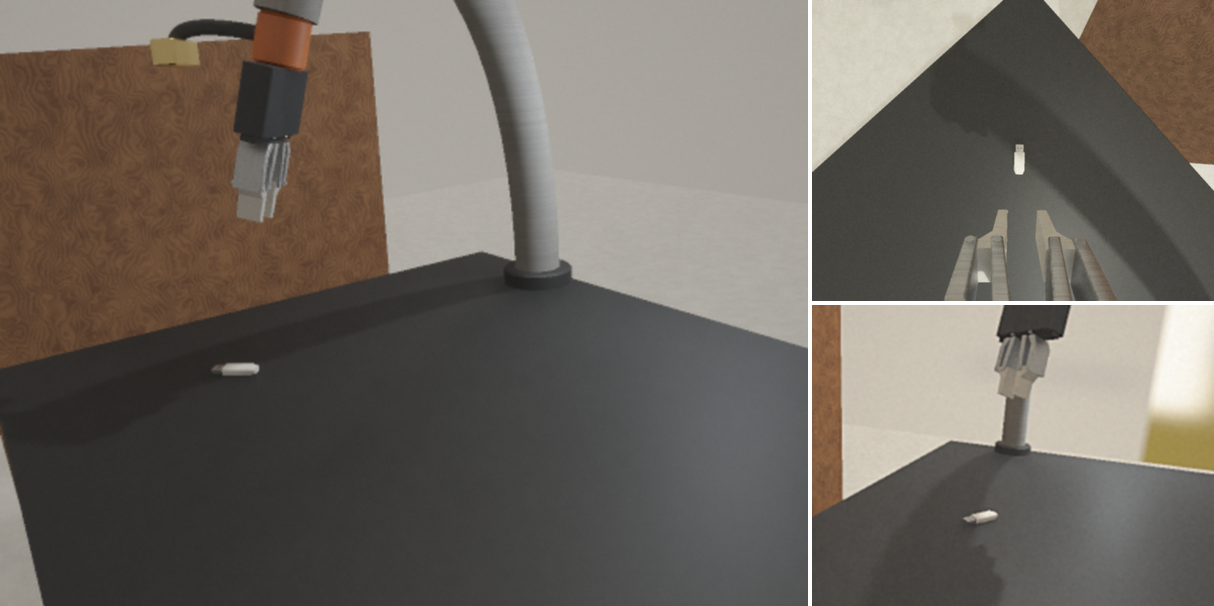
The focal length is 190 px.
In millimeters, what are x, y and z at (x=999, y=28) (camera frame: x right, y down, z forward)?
(-22, -200, 303)

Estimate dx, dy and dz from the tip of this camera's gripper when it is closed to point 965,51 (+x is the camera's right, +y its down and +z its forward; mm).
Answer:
(-85, -218, 168)

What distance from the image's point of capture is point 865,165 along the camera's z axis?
31.8 cm

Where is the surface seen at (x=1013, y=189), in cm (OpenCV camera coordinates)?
(-0.1, 6.3, 30.2)

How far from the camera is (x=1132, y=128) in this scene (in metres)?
0.289

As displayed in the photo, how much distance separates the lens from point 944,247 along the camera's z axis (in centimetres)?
30.9

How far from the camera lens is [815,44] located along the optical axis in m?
1.228

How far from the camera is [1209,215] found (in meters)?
0.282

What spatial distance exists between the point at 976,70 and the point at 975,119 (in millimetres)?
82

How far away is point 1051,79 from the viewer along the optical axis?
11.71 inches

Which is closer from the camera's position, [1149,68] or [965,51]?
[965,51]

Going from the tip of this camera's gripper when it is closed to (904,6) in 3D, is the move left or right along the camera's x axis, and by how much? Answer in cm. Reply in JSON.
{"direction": "left", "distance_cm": 70.3}

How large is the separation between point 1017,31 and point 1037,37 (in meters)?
0.033

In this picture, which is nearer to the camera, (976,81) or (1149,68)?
(976,81)

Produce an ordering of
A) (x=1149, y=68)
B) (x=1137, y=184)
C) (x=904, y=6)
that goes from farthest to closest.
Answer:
(x=904, y=6), (x=1149, y=68), (x=1137, y=184)

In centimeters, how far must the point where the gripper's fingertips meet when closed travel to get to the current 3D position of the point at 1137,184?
24.0

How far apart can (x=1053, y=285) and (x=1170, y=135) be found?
93.8 centimetres

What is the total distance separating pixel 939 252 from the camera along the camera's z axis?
1.016 feet

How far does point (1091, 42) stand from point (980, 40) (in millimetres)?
647

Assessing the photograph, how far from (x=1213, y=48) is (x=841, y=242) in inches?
34.40

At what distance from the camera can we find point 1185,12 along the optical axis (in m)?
0.433

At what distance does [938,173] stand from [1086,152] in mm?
244

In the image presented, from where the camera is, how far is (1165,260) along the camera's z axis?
11.26 inches

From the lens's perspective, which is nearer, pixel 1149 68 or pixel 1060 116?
pixel 1060 116

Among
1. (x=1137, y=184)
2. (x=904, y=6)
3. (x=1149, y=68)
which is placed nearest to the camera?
(x=1137, y=184)

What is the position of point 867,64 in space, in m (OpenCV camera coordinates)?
(-0.942, -0.560, 1.204)
